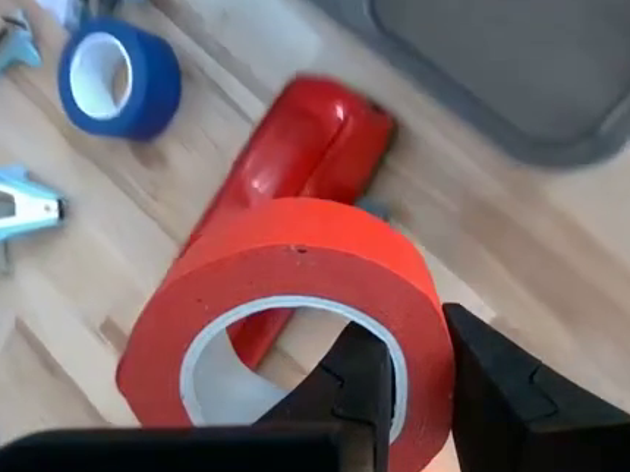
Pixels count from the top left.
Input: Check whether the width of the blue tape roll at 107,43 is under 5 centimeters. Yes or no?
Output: no
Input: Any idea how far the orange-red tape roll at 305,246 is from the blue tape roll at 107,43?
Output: About 23.4 centimeters, straight-line.
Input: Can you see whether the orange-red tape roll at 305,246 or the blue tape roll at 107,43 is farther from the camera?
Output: The blue tape roll, I'd say.
